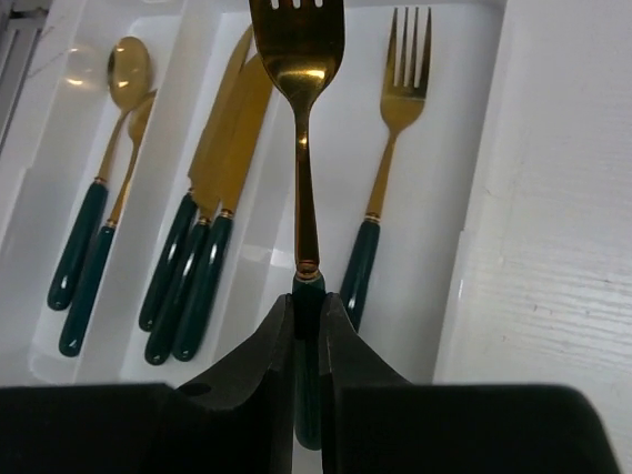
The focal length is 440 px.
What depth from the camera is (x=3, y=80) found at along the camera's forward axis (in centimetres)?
40.0

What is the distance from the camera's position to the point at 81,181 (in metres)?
0.304

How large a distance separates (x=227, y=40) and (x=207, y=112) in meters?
0.050

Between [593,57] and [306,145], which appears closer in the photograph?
[306,145]

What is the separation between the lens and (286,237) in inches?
9.39

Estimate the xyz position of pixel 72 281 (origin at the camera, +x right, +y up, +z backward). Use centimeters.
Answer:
(-15.0, -2.8, -27.3)

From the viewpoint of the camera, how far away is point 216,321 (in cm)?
24.1

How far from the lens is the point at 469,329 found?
19.9 cm

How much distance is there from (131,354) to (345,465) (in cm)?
25.8

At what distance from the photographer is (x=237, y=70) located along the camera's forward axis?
273 mm

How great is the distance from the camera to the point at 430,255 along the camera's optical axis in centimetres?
20.8

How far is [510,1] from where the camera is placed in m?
0.215

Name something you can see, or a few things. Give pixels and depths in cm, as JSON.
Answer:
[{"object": "gold fork", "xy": [395, 112], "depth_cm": 22.8}]

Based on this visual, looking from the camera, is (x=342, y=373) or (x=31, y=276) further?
(x=31, y=276)

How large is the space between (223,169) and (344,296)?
4.24 inches

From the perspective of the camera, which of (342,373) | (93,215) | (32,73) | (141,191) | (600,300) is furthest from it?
(32,73)

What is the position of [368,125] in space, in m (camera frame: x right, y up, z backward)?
(0.028, 0.059, -0.235)

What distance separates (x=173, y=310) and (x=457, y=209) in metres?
0.159
